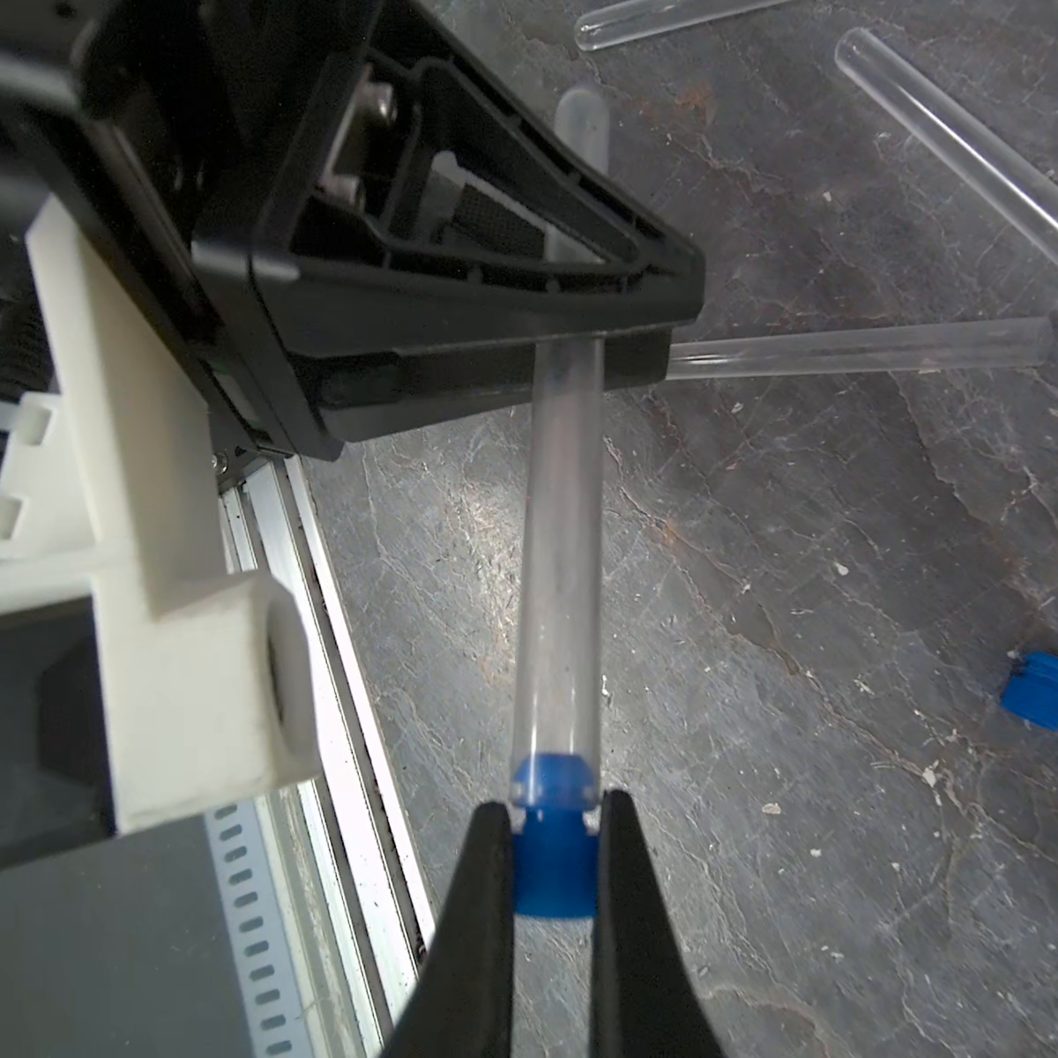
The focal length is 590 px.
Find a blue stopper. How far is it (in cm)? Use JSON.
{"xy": [1035, 696], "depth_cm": 19.0}
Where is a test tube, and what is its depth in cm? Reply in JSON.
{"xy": [553, 762], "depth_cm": 9.2}
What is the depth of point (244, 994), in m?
0.311
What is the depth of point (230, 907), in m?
0.321
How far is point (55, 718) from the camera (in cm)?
7.8
